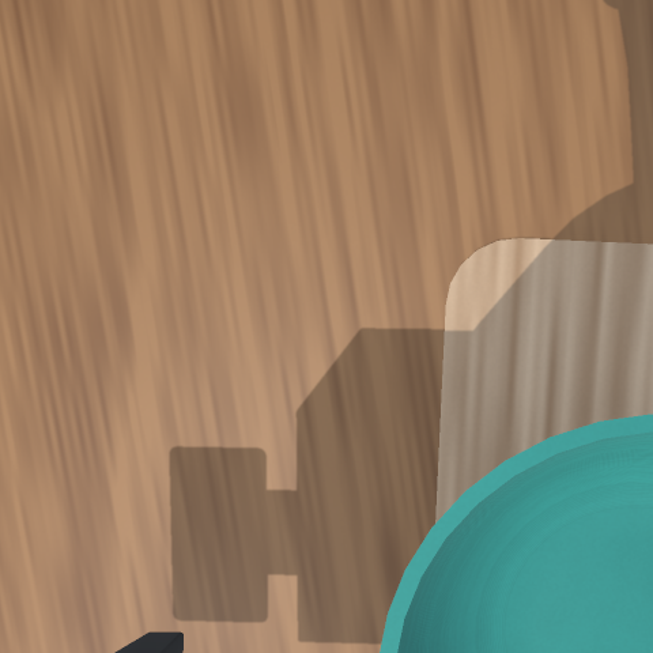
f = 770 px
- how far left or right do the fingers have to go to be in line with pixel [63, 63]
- That's 7.6 cm left.
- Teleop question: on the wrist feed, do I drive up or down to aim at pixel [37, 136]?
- Up in the wrist-cam view.
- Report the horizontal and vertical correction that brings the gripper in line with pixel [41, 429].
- Jog 8.4 cm left and 4.0 cm up.
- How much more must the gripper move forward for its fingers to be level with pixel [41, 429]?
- Something like 1.2 cm.
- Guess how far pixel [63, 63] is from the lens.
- 15.1 cm or so.
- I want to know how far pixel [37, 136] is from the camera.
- 15.3 cm from the camera.
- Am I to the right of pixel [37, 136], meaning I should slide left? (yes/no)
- yes
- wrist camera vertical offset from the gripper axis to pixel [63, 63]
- 11.3 cm up relative to the gripper axis.
